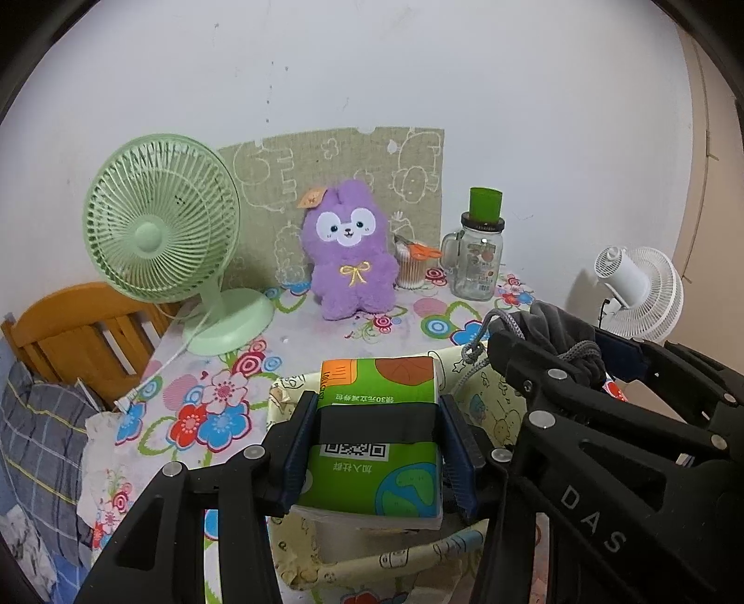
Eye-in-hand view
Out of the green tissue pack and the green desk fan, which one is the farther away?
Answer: Looks like the green desk fan.
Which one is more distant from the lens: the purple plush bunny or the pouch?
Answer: That would be the purple plush bunny.
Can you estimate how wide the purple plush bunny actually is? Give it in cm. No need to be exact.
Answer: Around 13 cm across.
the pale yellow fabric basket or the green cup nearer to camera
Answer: The pale yellow fabric basket, by the look of it.
